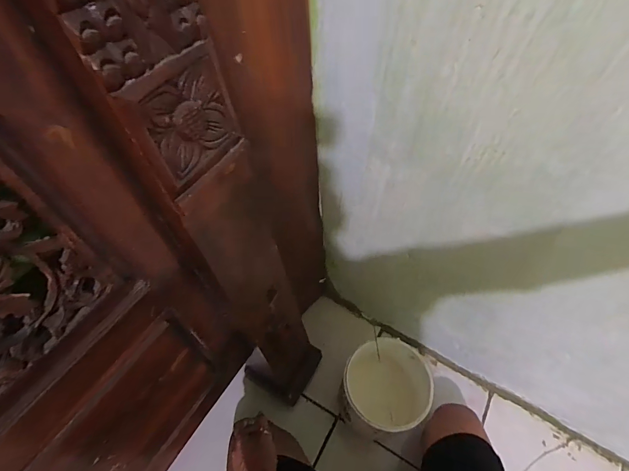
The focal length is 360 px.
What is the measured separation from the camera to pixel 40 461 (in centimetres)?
38.5

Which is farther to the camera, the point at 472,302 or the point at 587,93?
the point at 472,302

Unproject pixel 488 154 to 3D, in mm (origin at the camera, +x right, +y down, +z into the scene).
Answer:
(227, -105, 469)

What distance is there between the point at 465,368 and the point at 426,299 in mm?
265

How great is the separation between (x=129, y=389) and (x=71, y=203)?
260mm

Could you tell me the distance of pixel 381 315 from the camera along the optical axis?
96.3cm

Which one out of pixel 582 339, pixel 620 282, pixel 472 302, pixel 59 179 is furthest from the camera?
pixel 472 302

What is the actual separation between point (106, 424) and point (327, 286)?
2.110ft

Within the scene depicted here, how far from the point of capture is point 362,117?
539 millimetres

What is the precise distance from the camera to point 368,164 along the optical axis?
60.1 cm

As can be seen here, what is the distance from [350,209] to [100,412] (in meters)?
0.51

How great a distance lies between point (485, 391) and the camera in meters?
0.92

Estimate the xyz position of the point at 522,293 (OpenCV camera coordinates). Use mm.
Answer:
(365, 102, 632)

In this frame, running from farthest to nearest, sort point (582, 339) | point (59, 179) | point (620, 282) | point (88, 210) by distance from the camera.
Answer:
point (582, 339), point (620, 282), point (88, 210), point (59, 179)

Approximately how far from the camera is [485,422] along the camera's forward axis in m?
0.89

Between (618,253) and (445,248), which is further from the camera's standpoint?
(445,248)

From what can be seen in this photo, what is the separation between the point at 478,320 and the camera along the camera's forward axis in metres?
0.76

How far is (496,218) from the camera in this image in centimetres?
54.0

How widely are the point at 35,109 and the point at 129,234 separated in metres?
0.15

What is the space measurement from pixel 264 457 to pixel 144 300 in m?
0.38

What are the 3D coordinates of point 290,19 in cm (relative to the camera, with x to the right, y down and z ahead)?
(-2.9, -26.3, 43.8)

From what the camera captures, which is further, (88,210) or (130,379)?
(130,379)

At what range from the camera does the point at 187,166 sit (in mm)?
348
